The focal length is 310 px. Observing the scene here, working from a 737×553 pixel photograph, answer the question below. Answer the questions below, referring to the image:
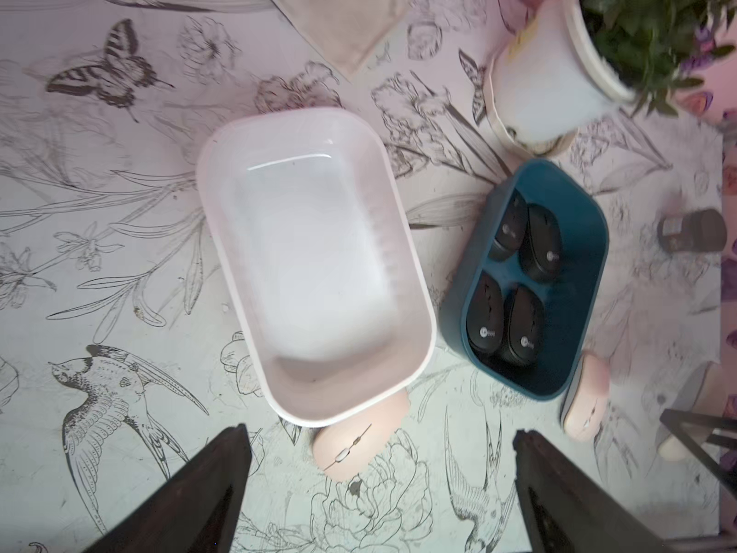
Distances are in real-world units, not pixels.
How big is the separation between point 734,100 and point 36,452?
108.5cm

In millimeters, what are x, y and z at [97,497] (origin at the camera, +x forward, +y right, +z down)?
(266, -219, 168)

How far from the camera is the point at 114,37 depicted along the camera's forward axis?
29.1 centimetres

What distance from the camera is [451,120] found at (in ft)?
1.291

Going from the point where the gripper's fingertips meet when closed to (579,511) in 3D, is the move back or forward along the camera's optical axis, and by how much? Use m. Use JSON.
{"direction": "back", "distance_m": 0.032}

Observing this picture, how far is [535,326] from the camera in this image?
1.227 ft

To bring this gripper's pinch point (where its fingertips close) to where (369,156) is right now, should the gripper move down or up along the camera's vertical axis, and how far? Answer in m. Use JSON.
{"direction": "up", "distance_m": 0.163}

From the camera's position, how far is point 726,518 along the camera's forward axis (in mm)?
505

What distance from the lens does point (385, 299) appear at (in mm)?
349

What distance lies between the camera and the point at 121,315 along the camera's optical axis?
0.914 feet

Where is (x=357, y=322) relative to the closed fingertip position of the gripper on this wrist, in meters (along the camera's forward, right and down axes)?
(0.242, -0.016, -0.002)

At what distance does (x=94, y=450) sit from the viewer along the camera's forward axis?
0.877ft

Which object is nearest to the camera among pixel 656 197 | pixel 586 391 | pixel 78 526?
pixel 78 526

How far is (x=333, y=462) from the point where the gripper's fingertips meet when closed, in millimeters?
243

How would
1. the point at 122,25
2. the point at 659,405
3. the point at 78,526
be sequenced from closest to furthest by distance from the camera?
the point at 78,526 → the point at 122,25 → the point at 659,405

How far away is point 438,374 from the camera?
0.364 meters

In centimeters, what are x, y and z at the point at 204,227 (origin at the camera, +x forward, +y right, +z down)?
(30.2, -15.4, -4.4)

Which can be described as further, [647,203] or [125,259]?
[647,203]

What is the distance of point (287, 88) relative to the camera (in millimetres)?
335

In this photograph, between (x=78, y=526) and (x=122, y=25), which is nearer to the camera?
(x=78, y=526)

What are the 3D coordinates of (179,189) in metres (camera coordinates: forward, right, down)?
(0.298, -0.175, -0.076)

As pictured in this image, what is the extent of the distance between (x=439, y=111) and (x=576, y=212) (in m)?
0.221

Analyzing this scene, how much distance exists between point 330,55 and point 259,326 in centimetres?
28.7

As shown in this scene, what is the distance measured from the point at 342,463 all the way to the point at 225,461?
25.2 centimetres

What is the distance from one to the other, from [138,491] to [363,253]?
278 millimetres

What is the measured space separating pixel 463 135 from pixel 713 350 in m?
0.600
